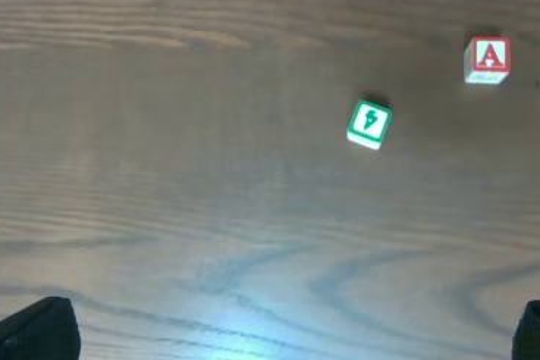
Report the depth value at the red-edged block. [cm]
39.0 cm
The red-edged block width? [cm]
3.4 cm
